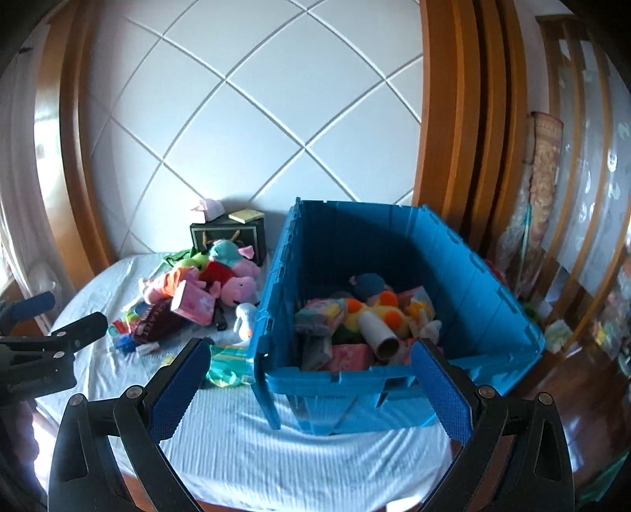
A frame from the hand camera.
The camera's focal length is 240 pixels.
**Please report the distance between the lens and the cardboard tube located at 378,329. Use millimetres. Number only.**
389

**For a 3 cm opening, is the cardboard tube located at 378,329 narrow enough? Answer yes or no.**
no

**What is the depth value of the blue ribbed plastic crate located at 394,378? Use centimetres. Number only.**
22.1

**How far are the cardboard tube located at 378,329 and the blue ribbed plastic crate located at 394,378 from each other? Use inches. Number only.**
6.7

